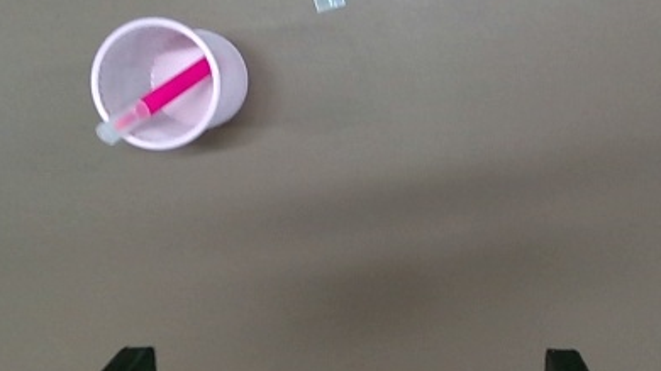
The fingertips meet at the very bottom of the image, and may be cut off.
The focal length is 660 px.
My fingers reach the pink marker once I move 7.0 inches to the left, 1.2 inches up and 11.3 inches forward.
